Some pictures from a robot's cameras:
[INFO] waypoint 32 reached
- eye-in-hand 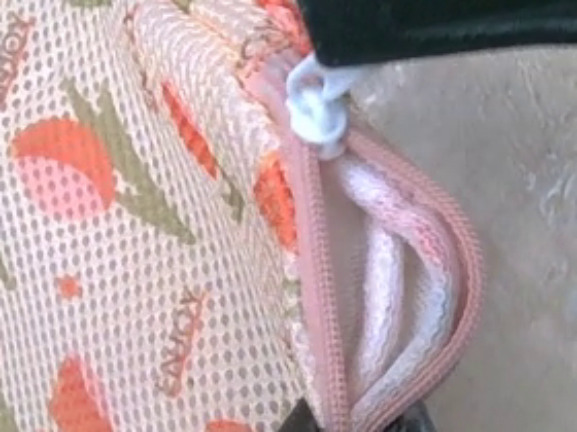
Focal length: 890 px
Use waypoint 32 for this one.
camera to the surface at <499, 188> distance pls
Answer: 26.3 cm
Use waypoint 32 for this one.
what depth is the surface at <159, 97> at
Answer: 20.0 cm
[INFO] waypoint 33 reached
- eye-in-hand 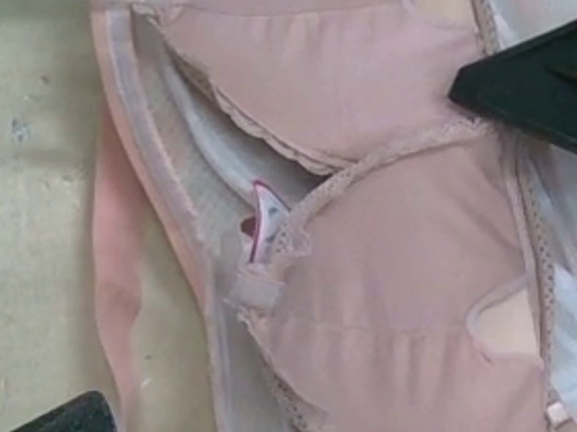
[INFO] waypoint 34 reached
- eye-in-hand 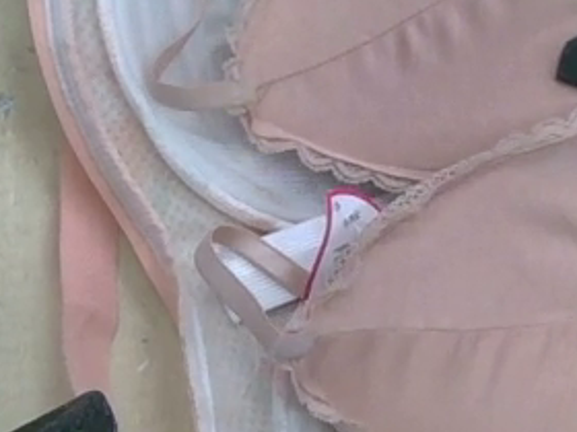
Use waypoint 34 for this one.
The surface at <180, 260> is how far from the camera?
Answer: 28.2 cm
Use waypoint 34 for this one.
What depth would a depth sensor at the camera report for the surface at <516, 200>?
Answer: 26.9 cm
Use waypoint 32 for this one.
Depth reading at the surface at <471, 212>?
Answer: 26.3 cm
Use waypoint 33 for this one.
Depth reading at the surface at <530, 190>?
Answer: 32.6 cm
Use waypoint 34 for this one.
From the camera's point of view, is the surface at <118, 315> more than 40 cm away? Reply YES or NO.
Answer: NO
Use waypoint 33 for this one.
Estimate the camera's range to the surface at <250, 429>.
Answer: 27.4 cm
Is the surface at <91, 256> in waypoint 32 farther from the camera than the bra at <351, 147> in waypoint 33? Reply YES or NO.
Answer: NO
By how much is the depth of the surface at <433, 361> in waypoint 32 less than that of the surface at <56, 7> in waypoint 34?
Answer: 14.8 cm
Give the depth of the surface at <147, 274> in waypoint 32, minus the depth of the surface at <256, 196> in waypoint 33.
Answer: -9.7 cm
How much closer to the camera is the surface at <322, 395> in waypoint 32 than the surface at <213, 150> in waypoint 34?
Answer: 17.3 cm
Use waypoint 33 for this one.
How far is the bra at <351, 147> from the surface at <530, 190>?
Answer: 7.3 cm
